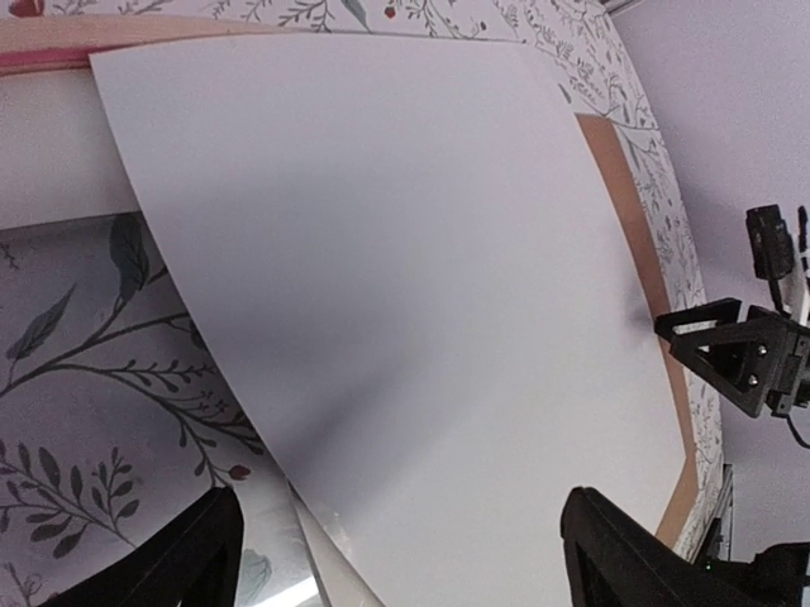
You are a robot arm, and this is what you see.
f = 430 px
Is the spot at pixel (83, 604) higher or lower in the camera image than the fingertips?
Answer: In the camera image, the spot at pixel (83, 604) appears lower than the fingertips.
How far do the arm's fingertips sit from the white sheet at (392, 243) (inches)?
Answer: The gap between the jaw tips and the white sheet at (392, 243) is about 4.0 inches.
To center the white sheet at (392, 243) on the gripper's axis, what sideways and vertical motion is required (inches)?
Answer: The sideways and vertical offset from the gripper's axis to the white sheet at (392, 243) is 0.1 inches to the left and 1.4 inches up.
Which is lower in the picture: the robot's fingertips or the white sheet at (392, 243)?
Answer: In the picture, the robot's fingertips appear lower than the white sheet at (392, 243).
